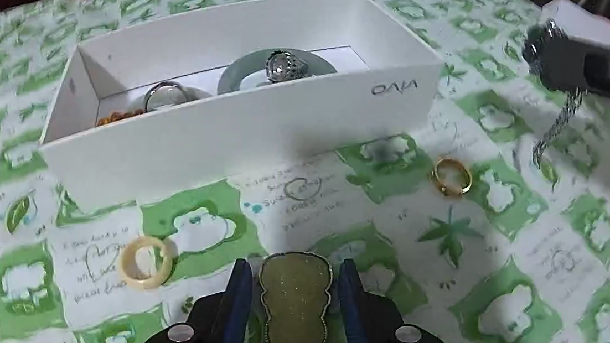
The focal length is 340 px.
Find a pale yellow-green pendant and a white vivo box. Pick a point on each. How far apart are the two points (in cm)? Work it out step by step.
Pale yellow-green pendant: pixel (296, 281), depth ≈ 12.4 cm
White vivo box: pixel (151, 156), depth ≈ 13.0 cm
Difference in the image plane ≈ 7.6 cm
Depth difference = 13.0 − 12.4 = 0.6 cm
Straight-line distance = √(difference in the image plane² + depth difference²) = √(7.6² + 0.6²) = 7.6 cm
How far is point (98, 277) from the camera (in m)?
0.120
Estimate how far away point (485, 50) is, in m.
0.241
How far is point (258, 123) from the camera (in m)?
0.137
